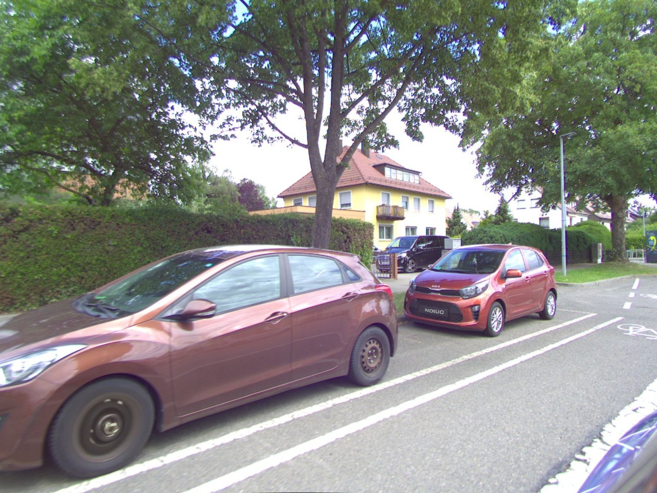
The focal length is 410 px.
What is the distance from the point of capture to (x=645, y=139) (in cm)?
1844

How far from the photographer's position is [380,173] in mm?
38752

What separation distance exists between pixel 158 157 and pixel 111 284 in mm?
7637

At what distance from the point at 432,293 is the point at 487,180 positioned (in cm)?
2217

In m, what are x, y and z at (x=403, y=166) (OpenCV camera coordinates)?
(7.31, -7.62, 40.91)

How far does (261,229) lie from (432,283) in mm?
5367

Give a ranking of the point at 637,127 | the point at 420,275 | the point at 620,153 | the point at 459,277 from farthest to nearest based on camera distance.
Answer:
the point at 620,153, the point at 637,127, the point at 420,275, the point at 459,277

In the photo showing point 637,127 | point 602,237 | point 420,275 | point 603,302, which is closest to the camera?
point 420,275

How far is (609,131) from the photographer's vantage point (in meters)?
19.7

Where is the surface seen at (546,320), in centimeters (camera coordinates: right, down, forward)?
(429, 140, 838)

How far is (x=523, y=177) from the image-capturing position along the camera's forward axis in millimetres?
27054

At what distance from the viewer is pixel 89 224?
26.5ft

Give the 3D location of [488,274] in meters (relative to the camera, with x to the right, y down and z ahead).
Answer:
(2.67, 0.45, 7.03)

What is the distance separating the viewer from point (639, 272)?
20527mm

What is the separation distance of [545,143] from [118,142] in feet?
75.7

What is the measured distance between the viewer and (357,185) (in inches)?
1408

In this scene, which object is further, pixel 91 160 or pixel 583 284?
pixel 583 284

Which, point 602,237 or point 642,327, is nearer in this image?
point 642,327

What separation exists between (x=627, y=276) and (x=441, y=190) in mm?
27631

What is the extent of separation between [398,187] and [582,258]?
15295 millimetres

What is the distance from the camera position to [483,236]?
21.8 m

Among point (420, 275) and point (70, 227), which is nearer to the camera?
point (420, 275)

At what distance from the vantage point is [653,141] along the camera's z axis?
1858 cm
